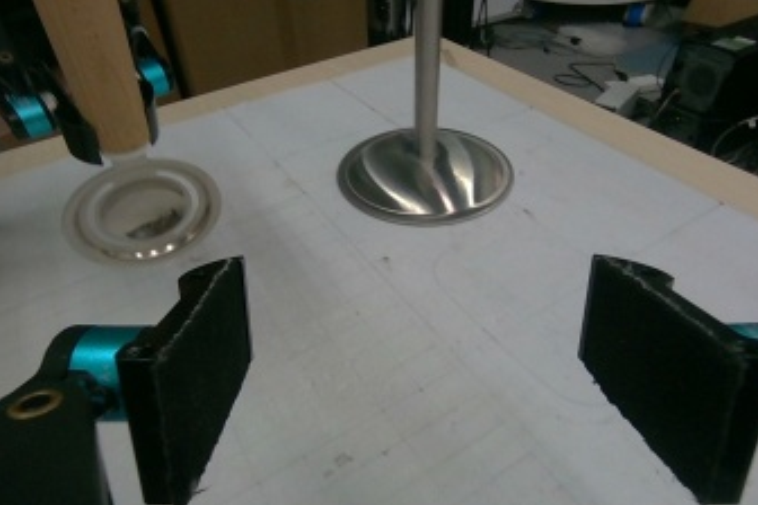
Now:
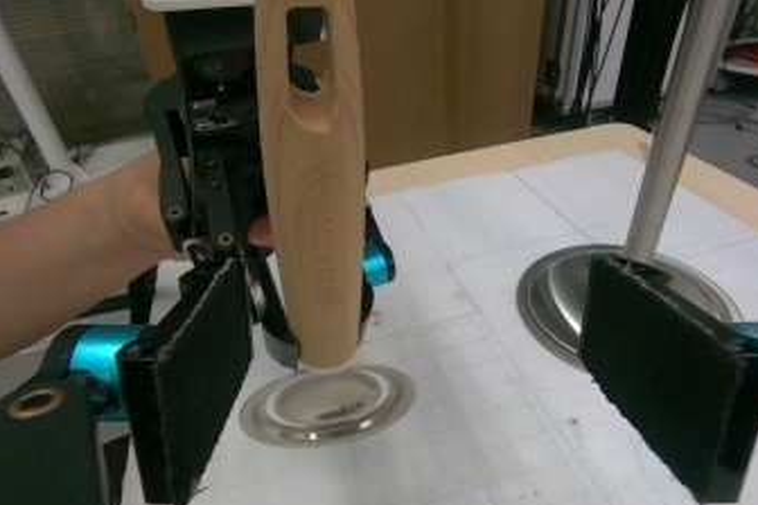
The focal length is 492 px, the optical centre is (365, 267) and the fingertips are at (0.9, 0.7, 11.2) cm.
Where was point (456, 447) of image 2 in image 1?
[291, 295]
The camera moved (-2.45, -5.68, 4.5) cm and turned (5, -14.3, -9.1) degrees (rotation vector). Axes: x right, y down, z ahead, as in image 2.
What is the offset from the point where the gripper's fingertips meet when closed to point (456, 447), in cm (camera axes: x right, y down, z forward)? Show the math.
In image 1: (291, 295)
Lens distortion: small
With the camera's turn undone = (291, 295) rotated by (-5, 14.3, 9.1) degrees = (407, 336)
Shift in y = 336 − 447 = -111 px
Pixels from centre = 336 − 267 = 69 px
Depth = (focal length × move down − pixels from centre × move ahead) ÷ shift = (492 × (-5.68) − 69 × 4.5) ÷ (-111) = (-2794.56 − 310.5) ÷ (-111) = -3105.06 ÷ (-111) = 28.0 cm
Right of the camera = (x − centre x) × depth ÷ focal length = (456 − 365) × 28.0 ÷ 492 = 5.2 cm
Down from the camera = (y − centre y) × depth ÷ focal length = (447 − 267) × 28.0 ÷ 492 = 10.2 cm
Offset = (right, down, depth) − fingertips = (5.2, 10.2, 28.0) − (0.9, 0.7, 11.2) = (4.3, 9.5, 16.8) cm
Between the fingers? no
